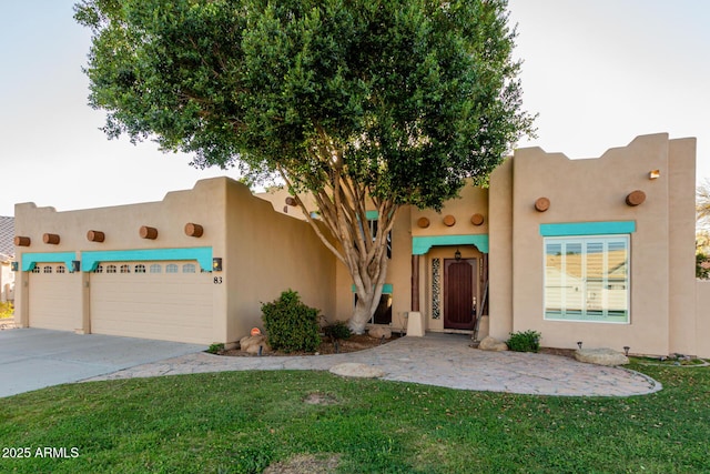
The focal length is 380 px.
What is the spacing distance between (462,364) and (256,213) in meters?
6.54

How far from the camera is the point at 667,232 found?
8.39 metres

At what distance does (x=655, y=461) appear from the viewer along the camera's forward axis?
12.0 feet

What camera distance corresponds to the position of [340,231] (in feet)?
34.3

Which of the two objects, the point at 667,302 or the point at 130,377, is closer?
the point at 130,377

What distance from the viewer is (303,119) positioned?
729cm

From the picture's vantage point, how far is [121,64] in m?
7.43

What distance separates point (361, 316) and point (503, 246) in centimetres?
433

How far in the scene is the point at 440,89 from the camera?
6.85m

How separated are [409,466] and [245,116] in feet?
21.4

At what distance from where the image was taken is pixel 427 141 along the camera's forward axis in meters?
7.92

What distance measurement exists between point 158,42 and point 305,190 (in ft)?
14.3

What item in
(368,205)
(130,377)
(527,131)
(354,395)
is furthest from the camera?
(368,205)

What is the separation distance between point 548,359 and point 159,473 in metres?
7.63

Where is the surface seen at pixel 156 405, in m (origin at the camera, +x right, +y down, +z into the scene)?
(-2.65, 2.25, 5.10)

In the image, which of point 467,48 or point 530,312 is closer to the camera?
point 467,48

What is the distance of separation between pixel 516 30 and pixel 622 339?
7848 mm

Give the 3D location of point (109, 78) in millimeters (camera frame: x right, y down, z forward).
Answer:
(-4846, -3129, 7531)

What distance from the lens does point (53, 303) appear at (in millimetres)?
12516

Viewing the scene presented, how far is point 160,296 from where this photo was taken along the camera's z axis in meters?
10.6

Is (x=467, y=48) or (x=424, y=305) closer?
(x=467, y=48)

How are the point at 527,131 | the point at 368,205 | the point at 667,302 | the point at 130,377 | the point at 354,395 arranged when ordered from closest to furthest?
the point at 354,395 < the point at 130,377 < the point at 667,302 < the point at 527,131 < the point at 368,205

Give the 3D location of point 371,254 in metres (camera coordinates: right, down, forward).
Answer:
(0.45, 0.49, 10.63)
